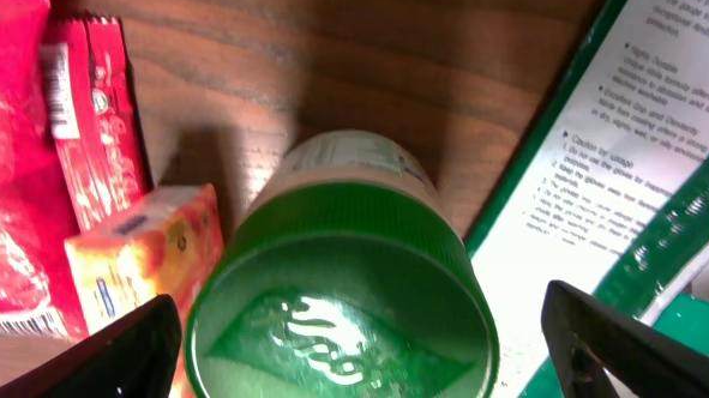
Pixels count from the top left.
> Hit the pouch at [619, 146] from its right side, as seen in the image: would it move toward the picture's middle?
Yes
> Were the photo printed and hung upside down on a wall, which of the green-lidded jar at [344, 279] or the pouch at [619, 146] would be seen nearer the floor?
The pouch
> Is the list [the pouch at [619, 146], the green-lidded jar at [344, 279]] already sorted by image x from largest to smallest, with x growing rightward?
Yes
